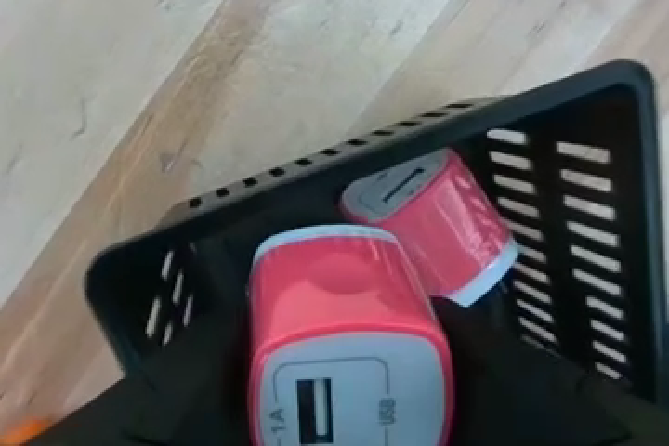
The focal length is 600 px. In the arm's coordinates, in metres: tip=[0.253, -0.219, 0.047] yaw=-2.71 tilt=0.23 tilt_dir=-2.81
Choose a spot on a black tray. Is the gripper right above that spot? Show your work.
Black tray: pixel (577, 227)
Spot straight below the gripper: (339, 319)
Error right in the image: about 0.067 m
Error up in the image: about 0.001 m
Image right, in the arm's axes = (cos(yaw), sin(yaw)) = (cos(-2.71), sin(-2.71)) = (-0.908, -0.418)
Image up, in the arm's axes = (-sin(yaw), cos(yaw)) = (0.418, -0.908)
Move = error right * image right + error up * image up = 0.067 * (-0.908, -0.418) + 0.001 * (0.418, -0.908) = (-0.060, -0.029) m
New position = tip + move = (0.253, -0.219) + (-0.060, -0.029) = (0.193, -0.248) m
Distance to move = sqrt((-0.060)^2 + (-0.029)^2) = 0.067 m
Lined up (within 0.02 m)? 0.067 >= 0.02, so no
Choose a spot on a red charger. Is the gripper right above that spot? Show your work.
Red charger: pixel (348, 367)
Spot straight below the gripper: (339, 319)
Error right in the image: about -0.007 m
Error up in the image: about 0.008 m (measured parallel to the ground, though from here the point appears below the landing spot)
Image right, in the arm's axes = (cos(yaw), sin(yaw)) = (cos(-2.71), sin(-2.71)) = (-0.908, -0.418)
Image up, in the arm's axes = (-sin(yaw), cos(yaw)) = (0.418, -0.908)
Move = error right * image right + error up * image up = -0.007 * (-0.908, -0.418) + 0.008 * (0.418, -0.908) = (0.010, -0.004) m
New position = tip + move = (0.253, -0.219) + (0.010, -0.004) = (0.263, -0.223) m
Distance to move = sqrt(0.010^2 + (-0.004)^2) = 0.011 m
Lined up (within 0.02 m)? 0.011 < 0.02, so yes
